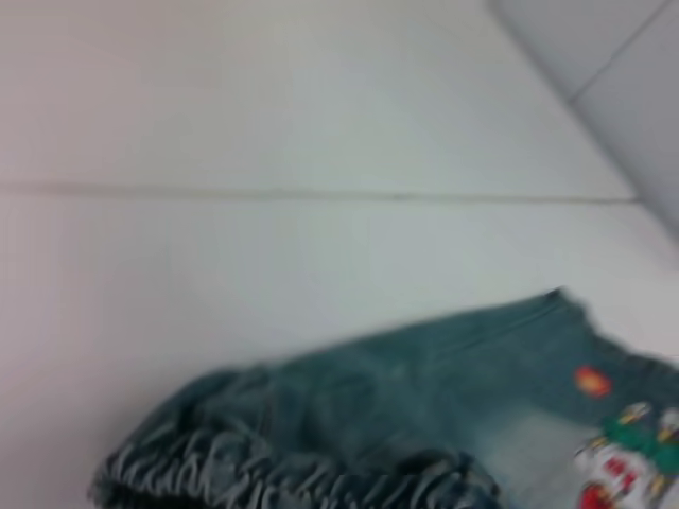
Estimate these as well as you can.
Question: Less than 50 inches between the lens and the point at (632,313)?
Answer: Yes.

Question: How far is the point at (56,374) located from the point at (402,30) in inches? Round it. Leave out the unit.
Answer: 27

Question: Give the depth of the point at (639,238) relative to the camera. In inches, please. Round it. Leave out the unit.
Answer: 33

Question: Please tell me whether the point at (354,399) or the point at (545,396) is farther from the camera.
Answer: point at (545,396)

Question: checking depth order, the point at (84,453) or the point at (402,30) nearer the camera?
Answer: point at (84,453)

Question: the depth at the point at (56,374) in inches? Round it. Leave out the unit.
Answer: 12

